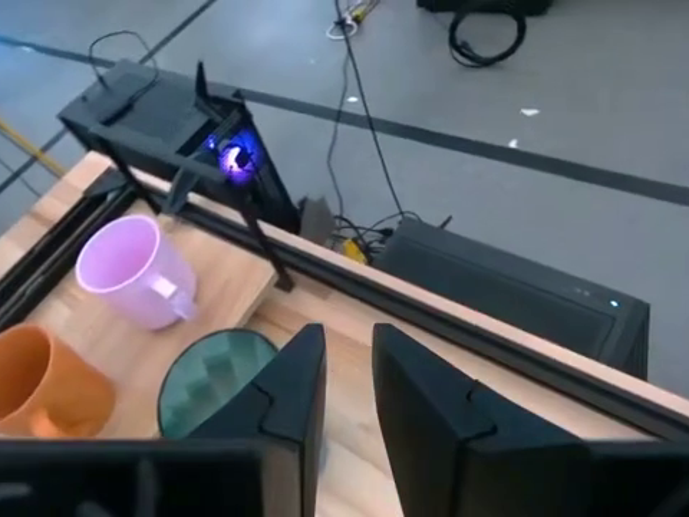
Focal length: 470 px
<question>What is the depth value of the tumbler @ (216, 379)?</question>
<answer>By my estimate, the tumbler @ (216, 379) is 1.0 feet from the camera.</answer>
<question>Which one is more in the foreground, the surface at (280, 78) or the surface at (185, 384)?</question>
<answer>Of the surface at (280, 78) and the surface at (185, 384), the shallower in depth is the surface at (185, 384).</answer>
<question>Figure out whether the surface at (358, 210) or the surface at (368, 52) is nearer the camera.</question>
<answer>Looking at the surface at (368, 52) and the surface at (358, 210), the camera sits closer to the surface at (358, 210).</answer>
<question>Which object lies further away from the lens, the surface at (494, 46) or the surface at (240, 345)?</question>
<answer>Of the surface at (494, 46) and the surface at (240, 345), the more distant from the viewpoint is the surface at (494, 46).</answer>
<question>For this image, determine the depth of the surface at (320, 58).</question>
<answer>The range from the camera to the surface at (320, 58) is 7.8 feet.</answer>
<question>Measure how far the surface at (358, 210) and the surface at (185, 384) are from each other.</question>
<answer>The Euclidean distance from the surface at (358, 210) to the surface at (185, 384) measures 4.8 feet.</answer>
